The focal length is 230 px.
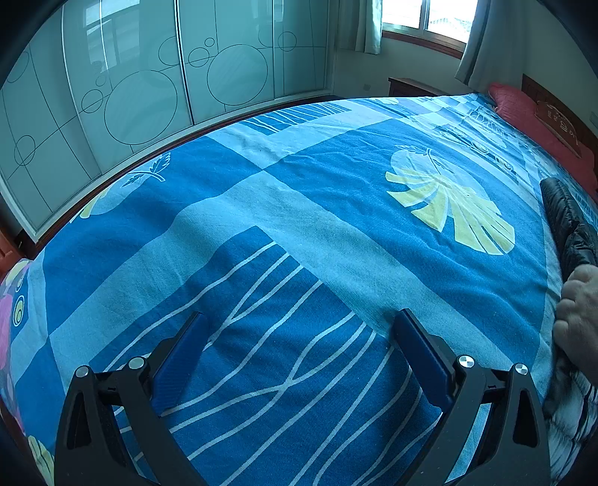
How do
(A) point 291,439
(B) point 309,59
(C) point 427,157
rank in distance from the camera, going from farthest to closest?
(B) point 309,59 > (C) point 427,157 > (A) point 291,439

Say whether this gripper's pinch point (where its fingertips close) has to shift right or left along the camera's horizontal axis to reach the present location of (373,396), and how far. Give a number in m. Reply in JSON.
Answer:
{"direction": "right", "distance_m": 0.031}

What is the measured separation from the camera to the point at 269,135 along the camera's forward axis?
20.5 cm

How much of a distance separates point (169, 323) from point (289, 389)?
6.7 centimetres

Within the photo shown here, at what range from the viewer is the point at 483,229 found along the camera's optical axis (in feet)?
0.46

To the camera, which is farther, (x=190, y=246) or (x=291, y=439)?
(x=190, y=246)

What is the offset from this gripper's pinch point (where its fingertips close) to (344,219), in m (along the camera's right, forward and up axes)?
(0.026, 0.009, 0.054)

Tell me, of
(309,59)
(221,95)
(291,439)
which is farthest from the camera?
(309,59)

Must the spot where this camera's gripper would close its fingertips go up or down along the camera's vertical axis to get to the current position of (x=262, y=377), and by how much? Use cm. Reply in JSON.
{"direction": "down", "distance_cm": 1.9}

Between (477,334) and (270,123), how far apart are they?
265 millimetres

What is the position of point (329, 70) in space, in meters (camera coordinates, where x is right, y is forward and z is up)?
(0.262, 1.687, 1.723)

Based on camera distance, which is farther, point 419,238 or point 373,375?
point 419,238

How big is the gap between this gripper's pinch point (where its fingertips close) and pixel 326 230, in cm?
4.9

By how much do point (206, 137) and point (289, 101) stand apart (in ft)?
6.12

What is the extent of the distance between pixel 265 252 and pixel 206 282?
0.118ft

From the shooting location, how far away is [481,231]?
0.459ft

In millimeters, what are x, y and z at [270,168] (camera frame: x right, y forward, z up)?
(-25, 170, 65)

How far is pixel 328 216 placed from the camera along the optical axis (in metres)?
0.14

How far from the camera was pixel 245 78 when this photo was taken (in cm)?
128.6

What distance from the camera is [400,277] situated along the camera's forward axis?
116 mm

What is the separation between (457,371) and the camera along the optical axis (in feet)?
0.20

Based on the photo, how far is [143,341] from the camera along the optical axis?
9.0 centimetres

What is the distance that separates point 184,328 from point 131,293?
0.175 feet

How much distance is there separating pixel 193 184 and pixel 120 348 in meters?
0.12

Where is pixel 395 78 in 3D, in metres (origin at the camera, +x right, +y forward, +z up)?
(0.646, 1.152, 1.191)

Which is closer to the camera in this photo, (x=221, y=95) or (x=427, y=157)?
(x=427, y=157)

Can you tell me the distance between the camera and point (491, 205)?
0.540 ft
